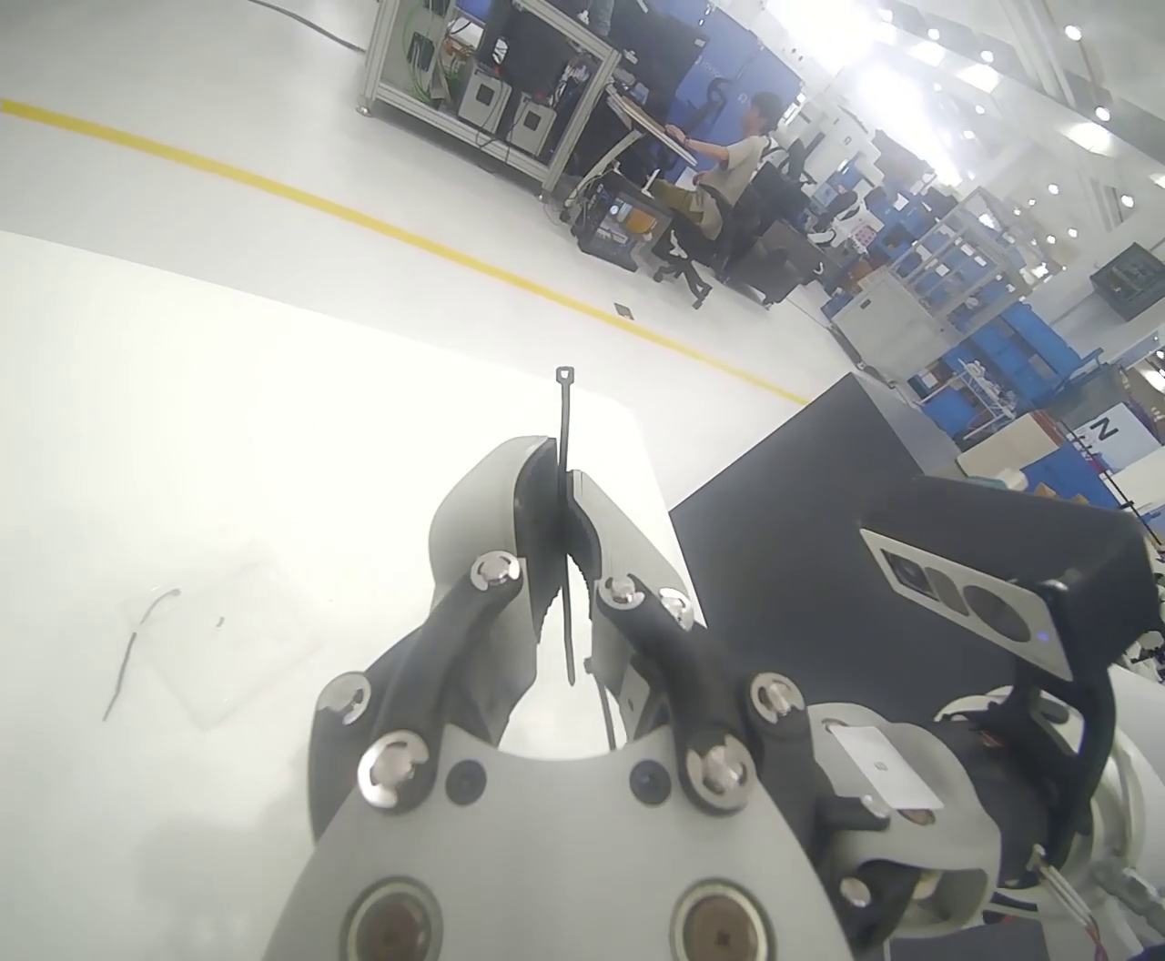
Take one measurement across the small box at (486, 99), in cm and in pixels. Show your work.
Real size ≈ 24.7 cm
Edge pixels: (463, 90), (504, 107)
Size in the image = √((504 − 463)² + (107 − 90)²) = 44 px
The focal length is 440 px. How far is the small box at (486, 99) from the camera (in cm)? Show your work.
Distance from the camera = focal length × real size / size in the image = 440 × 24.7 / 44 = 247.0 cm
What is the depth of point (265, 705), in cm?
30.0
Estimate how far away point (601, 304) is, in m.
2.45
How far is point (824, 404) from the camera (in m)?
0.74
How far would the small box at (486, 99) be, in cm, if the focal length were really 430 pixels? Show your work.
Distance from the camera = focal length × real size / size in the image = 430 × 24.7 / 44 = 241.4 cm
